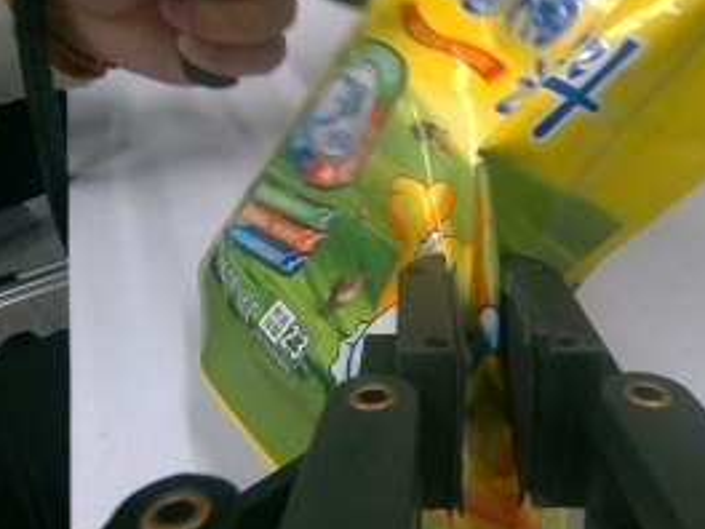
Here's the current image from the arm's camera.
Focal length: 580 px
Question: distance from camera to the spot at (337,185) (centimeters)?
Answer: About 15 centimeters from the camera.

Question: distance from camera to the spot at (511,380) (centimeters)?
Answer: About 9 centimeters from the camera.

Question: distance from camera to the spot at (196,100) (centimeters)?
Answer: About 34 centimeters from the camera.

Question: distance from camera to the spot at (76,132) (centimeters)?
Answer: About 33 centimeters from the camera.

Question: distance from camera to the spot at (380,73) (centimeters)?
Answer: About 15 centimeters from the camera.

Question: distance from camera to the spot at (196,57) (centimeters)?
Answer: About 24 centimeters from the camera.

